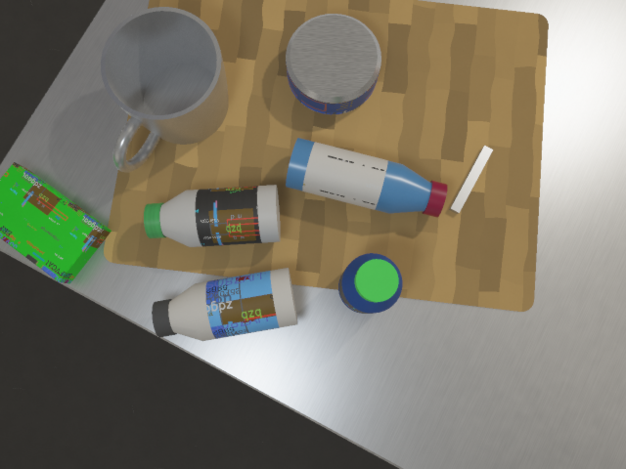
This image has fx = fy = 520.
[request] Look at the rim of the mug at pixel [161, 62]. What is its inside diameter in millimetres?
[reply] approximately 88 mm
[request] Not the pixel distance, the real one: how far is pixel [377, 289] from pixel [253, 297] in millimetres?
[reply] approximately 103 mm
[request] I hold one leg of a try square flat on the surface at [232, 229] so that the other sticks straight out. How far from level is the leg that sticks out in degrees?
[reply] approximately 53 deg
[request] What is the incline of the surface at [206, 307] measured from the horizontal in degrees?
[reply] approximately 5 deg
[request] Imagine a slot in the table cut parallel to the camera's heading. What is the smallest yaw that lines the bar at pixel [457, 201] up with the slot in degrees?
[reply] approximately 29 deg
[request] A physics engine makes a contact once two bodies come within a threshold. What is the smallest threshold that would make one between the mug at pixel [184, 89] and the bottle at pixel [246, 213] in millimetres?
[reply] approximately 31 mm
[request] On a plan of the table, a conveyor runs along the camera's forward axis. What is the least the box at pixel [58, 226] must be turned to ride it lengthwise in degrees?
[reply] approximately 55 deg
